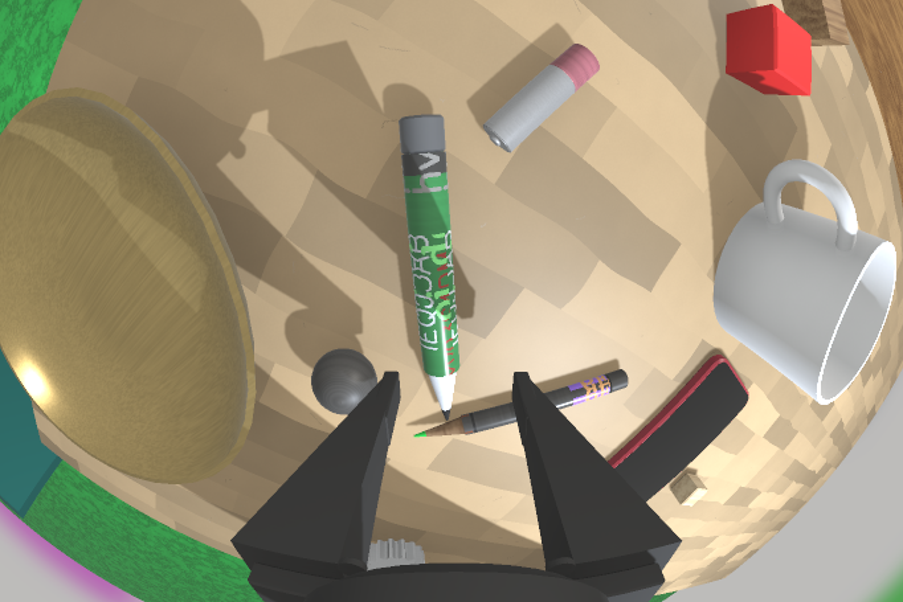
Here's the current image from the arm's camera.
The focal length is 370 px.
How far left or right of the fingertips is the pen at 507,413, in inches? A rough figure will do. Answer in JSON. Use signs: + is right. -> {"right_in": 1}
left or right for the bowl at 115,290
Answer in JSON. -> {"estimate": "left"}
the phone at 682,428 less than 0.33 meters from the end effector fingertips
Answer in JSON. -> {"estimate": true}
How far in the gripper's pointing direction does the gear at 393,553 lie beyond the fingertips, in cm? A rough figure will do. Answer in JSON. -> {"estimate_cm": 2}
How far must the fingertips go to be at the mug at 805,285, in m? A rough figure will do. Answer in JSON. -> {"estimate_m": 0.16}
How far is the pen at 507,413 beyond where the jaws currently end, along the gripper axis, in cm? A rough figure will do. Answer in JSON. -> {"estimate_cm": 2}
